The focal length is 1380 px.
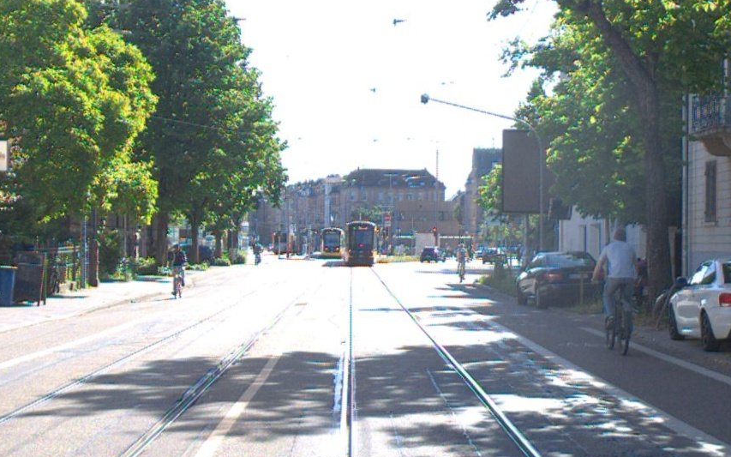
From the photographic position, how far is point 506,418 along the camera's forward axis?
12.7m

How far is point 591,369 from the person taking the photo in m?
17.9

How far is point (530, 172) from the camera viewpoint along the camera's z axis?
175 feet

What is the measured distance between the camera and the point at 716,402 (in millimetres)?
14153

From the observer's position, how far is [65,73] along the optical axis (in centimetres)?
4255

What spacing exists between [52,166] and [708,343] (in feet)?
83.4

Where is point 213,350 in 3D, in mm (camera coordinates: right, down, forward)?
(-2212, 1700, 20254)

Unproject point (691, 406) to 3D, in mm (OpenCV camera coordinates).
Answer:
(3239, 1692, 13672)

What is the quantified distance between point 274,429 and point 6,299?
26.5 meters

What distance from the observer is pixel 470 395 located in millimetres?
14425

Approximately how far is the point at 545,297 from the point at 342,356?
60.8ft

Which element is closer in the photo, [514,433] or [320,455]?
[320,455]

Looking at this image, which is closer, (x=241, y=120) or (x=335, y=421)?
(x=335, y=421)

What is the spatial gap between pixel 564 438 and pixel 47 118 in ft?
105

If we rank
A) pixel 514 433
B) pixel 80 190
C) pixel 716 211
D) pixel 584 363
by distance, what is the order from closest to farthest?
pixel 514 433, pixel 584 363, pixel 716 211, pixel 80 190

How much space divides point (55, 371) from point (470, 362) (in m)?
5.46

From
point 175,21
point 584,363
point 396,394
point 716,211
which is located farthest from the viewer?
point 175,21

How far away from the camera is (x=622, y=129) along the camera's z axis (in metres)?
33.3

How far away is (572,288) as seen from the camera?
36725 mm

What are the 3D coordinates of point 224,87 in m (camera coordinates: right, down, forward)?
(-7.08, -6.74, 69.77)

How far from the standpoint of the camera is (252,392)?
575 inches

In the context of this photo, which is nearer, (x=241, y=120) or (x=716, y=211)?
(x=716, y=211)

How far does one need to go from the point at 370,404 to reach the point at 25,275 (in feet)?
85.3
